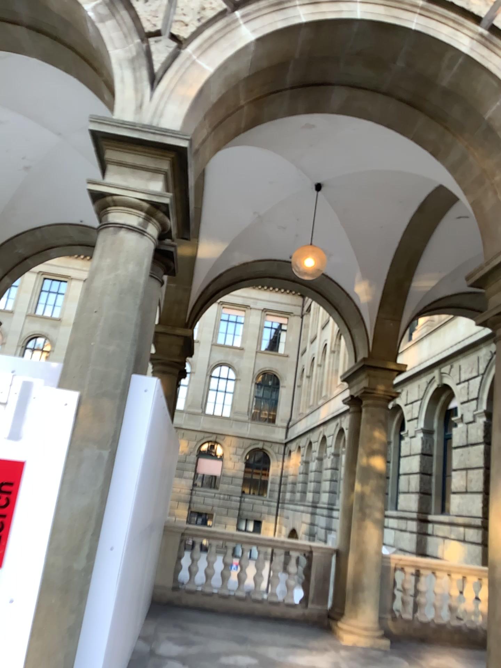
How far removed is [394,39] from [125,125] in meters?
2.10

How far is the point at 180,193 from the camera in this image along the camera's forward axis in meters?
3.63

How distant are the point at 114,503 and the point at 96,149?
217 cm

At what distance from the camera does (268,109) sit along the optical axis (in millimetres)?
4672

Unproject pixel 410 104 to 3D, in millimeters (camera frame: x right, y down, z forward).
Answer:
(1320, -1834, 4547)

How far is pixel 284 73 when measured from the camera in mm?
4328

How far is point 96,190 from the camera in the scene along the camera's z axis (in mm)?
3377

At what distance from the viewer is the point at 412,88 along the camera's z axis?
4406 millimetres

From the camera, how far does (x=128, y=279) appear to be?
3287 millimetres

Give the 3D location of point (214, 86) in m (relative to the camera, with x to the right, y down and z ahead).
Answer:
(-0.25, -1.68, 3.84)

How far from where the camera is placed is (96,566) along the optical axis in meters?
2.95

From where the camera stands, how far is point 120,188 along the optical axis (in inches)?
132

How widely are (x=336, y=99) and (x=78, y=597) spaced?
4165mm

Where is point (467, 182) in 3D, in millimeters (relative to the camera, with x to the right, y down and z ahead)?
(1857, -1232, 4711)

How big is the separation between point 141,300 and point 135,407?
66 cm

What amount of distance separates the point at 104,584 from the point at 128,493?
1.63 feet

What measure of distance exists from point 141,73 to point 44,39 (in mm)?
1476

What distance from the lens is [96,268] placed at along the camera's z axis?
10.6 feet
